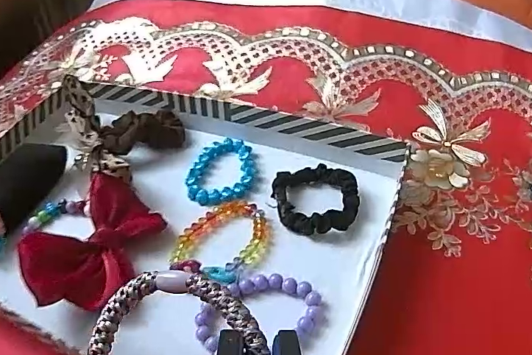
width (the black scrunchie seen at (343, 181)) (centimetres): 5.8
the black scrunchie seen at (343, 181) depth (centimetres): 31.6
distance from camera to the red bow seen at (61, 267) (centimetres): 27.0
